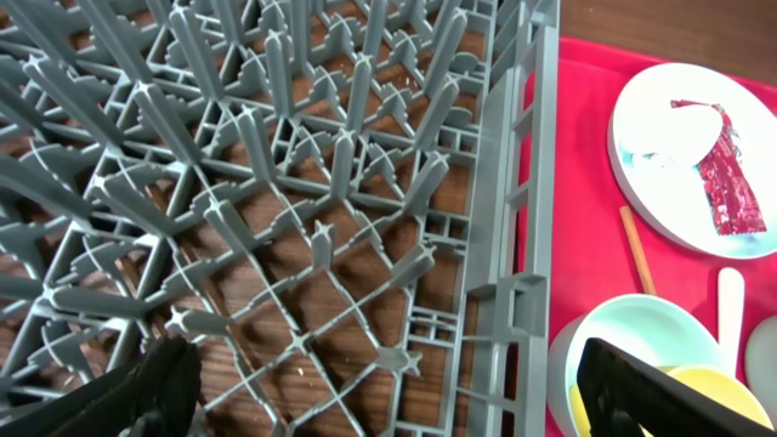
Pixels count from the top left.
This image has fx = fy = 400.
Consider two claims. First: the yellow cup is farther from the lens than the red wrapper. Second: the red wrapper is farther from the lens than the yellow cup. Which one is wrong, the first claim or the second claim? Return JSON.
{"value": "the first claim"}
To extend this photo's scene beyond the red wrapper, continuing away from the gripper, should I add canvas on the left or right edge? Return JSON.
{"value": "right"}
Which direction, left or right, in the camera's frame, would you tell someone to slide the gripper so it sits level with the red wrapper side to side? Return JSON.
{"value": "right"}
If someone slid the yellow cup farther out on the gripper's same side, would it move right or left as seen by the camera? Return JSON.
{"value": "right"}
